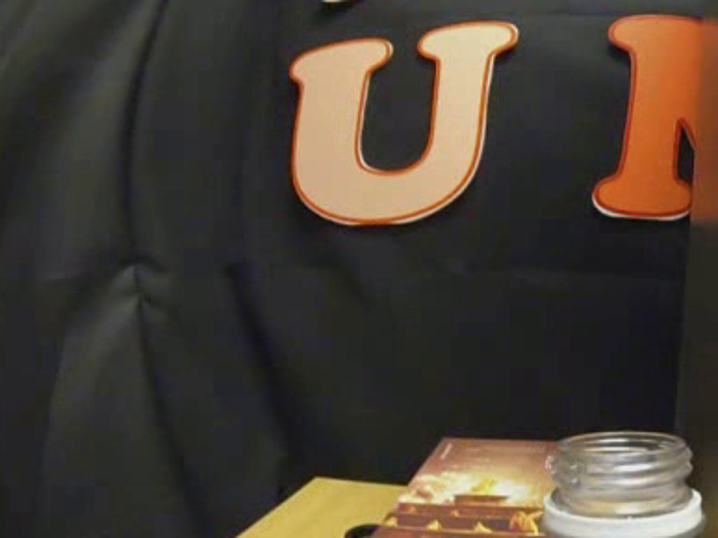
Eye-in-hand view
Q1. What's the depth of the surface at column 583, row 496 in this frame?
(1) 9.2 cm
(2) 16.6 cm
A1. (1)

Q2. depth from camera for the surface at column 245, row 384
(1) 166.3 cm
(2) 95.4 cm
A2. (2)

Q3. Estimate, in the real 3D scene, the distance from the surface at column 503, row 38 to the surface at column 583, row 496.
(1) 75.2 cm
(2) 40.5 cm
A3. (1)

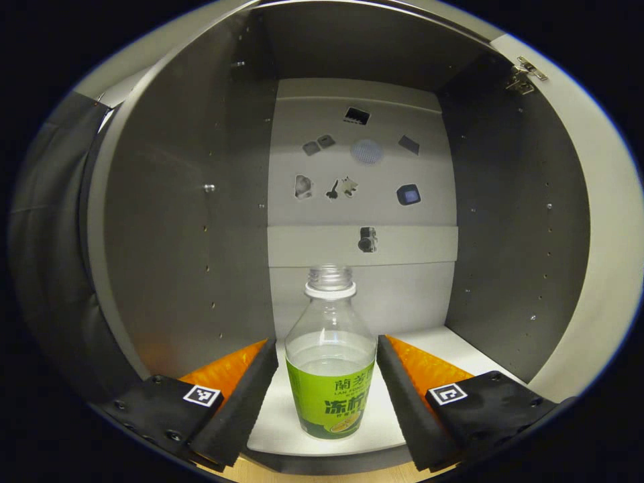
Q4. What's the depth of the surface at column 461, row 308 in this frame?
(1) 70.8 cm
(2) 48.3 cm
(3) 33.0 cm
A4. (3)

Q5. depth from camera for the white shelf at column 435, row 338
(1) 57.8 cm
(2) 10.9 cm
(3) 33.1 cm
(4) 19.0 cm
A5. (3)

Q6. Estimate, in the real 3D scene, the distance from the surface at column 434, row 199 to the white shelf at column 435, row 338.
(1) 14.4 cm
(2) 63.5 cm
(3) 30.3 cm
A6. (3)

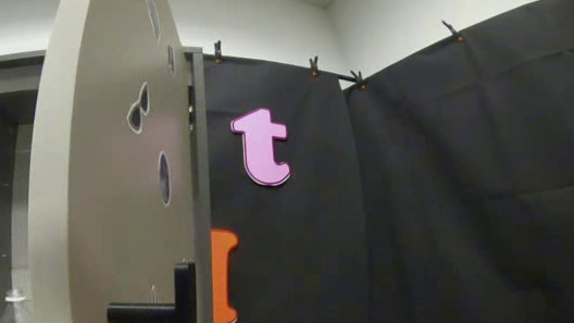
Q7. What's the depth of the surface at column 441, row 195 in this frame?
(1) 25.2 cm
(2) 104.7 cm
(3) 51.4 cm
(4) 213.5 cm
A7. (2)

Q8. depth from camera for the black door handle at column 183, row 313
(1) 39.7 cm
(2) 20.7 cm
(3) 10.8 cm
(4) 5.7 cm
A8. (3)

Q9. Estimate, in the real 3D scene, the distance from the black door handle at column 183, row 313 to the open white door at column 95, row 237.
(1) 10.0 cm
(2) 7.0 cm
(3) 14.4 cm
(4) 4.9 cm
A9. (4)

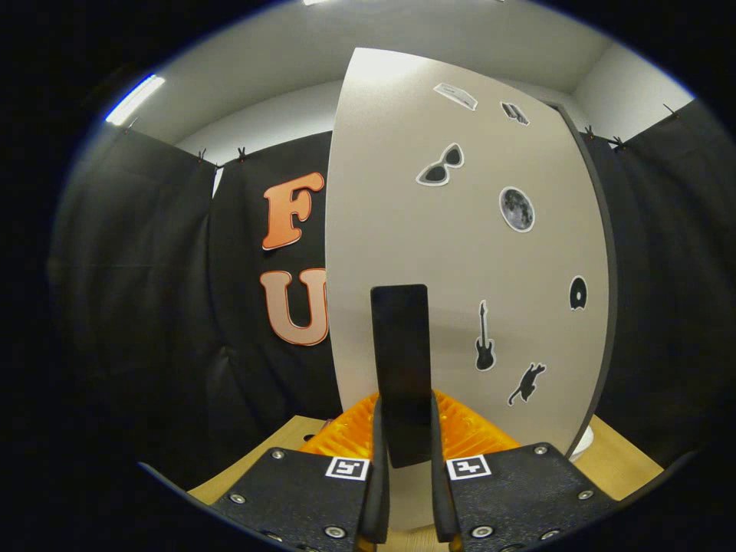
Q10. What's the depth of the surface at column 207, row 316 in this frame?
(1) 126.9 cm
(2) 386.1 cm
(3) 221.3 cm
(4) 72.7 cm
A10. (4)

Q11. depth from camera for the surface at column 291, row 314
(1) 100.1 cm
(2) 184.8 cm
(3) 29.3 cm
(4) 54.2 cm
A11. (1)

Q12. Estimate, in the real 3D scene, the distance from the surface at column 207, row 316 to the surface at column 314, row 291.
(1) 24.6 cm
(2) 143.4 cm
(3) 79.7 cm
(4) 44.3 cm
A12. (4)

